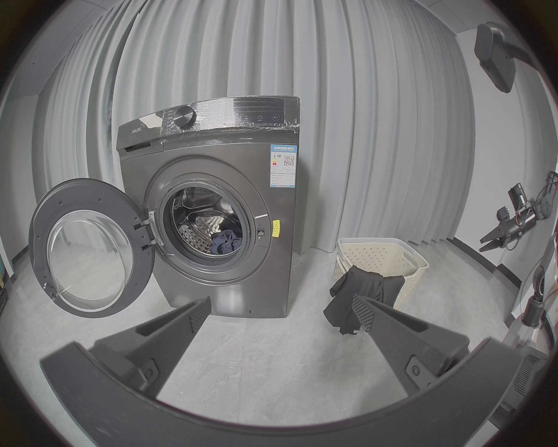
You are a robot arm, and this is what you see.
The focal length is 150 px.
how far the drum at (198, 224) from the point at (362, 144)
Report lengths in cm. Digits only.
114.3
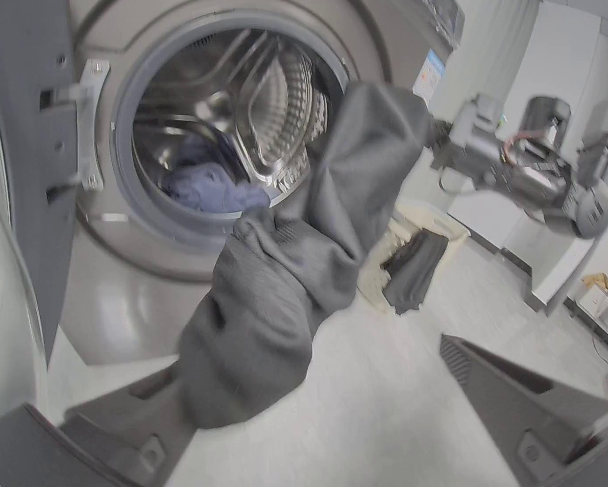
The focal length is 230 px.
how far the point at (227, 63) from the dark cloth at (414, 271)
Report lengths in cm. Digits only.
69.8
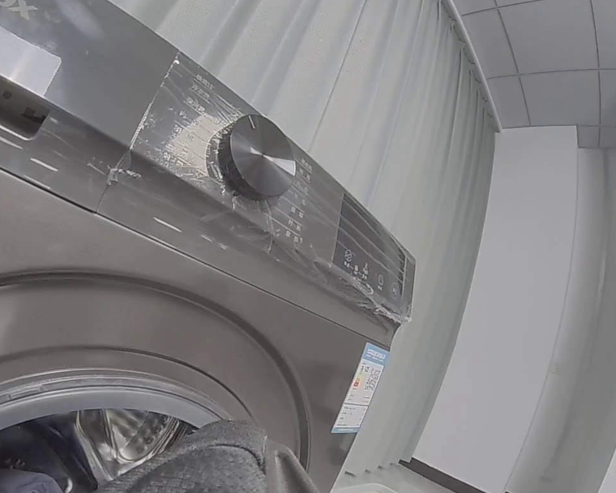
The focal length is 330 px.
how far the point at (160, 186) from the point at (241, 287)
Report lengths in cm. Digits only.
9.2
